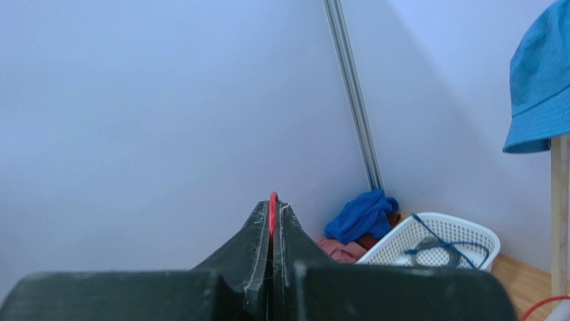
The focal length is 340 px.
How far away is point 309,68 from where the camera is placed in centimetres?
94.2

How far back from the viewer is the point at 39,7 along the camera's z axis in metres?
0.62

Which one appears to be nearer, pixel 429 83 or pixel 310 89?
pixel 429 83

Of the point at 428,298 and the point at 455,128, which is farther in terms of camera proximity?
the point at 455,128

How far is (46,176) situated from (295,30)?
0.67 m

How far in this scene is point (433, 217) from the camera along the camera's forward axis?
0.93 m

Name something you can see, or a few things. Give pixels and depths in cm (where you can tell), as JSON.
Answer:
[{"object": "wooden pole", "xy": [560, 209], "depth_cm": 53.0}, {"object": "thin red wire", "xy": [273, 201]}]

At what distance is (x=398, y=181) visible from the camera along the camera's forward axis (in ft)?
3.47

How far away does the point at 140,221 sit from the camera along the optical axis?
2.577 ft

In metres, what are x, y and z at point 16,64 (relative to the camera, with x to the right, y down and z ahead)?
(-0.500, -0.180, 0.615)

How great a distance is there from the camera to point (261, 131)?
0.91 m

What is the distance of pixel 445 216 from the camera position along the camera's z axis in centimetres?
90.9

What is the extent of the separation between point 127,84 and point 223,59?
8.93 inches

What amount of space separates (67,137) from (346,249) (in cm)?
73.9

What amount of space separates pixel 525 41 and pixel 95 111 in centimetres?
74.5

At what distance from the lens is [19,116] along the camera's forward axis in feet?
2.07

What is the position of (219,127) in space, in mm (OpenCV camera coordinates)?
(-162, -80, 842)

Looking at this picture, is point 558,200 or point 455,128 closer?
point 558,200
